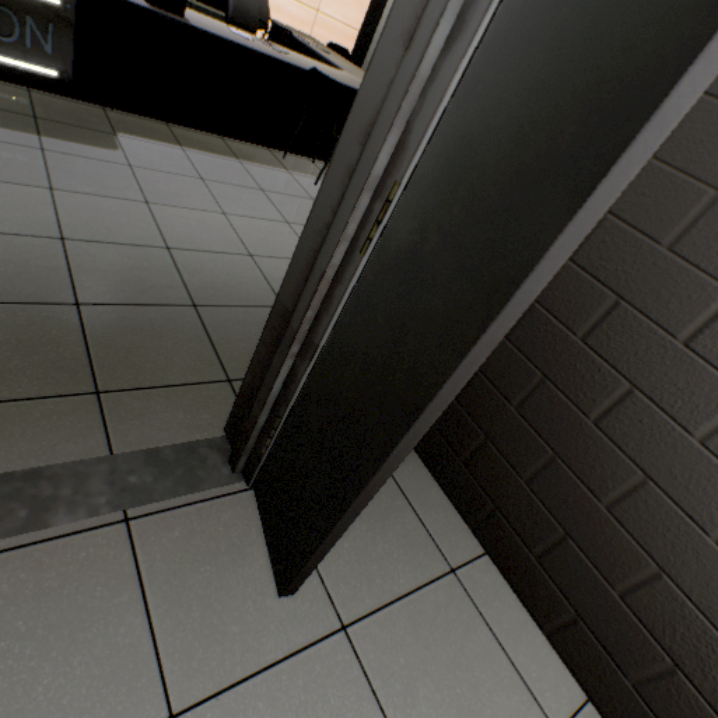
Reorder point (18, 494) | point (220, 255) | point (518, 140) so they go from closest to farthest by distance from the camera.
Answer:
point (518, 140), point (18, 494), point (220, 255)

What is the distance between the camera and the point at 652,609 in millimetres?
1371

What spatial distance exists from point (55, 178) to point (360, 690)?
111 inches

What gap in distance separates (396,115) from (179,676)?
1.35m

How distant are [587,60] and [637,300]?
0.91 metres

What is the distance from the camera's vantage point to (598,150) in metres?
0.59

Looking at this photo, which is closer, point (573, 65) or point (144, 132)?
point (573, 65)

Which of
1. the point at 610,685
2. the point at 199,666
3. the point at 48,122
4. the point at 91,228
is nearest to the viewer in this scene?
the point at 199,666

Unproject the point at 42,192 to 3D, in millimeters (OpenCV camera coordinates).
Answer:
(-1684, -887, 2237)

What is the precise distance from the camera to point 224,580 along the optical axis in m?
1.27

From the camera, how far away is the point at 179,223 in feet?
8.56

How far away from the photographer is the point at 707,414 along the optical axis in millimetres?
1245

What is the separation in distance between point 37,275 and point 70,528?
1.18 m

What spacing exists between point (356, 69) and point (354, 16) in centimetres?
219

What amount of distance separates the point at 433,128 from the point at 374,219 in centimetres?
21

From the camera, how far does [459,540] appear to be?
177 cm

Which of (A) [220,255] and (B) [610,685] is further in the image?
(A) [220,255]

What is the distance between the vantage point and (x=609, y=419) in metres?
1.42

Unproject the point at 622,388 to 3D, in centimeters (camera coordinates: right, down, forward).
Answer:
(77, 8, 139)

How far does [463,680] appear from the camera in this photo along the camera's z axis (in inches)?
54.3

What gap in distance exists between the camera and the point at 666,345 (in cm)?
130

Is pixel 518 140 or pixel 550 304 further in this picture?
pixel 550 304

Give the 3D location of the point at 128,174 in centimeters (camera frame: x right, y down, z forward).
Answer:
(-151, -120, 278)
